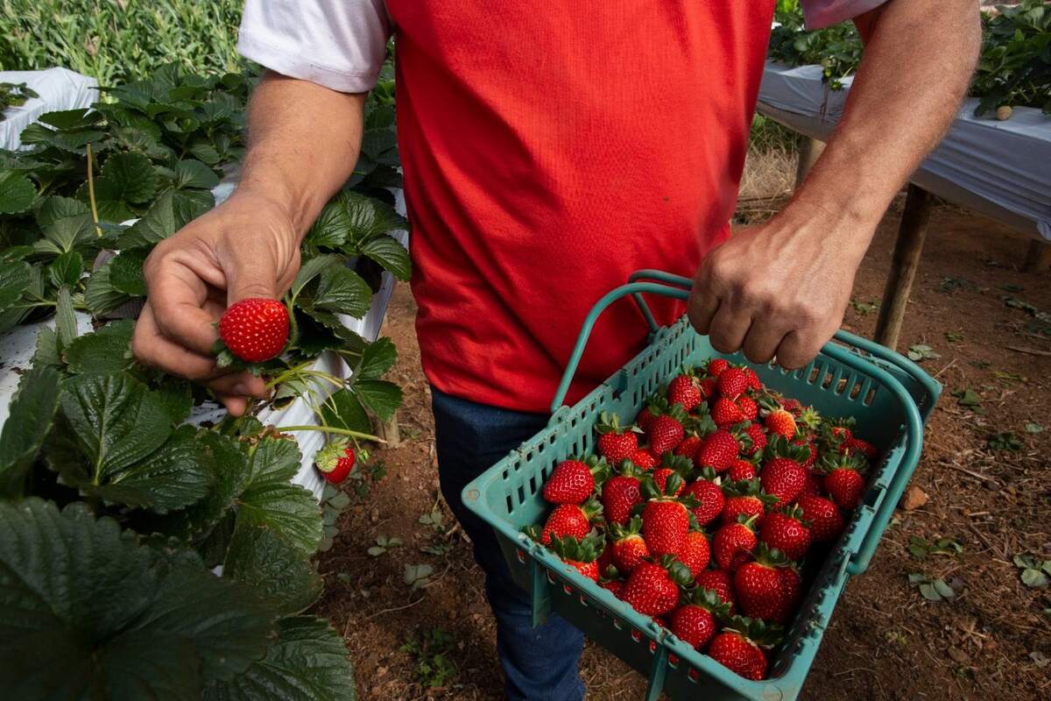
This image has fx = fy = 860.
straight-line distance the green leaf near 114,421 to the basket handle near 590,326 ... 277mm
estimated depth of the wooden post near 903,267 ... 1302mm
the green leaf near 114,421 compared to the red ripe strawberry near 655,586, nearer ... the green leaf
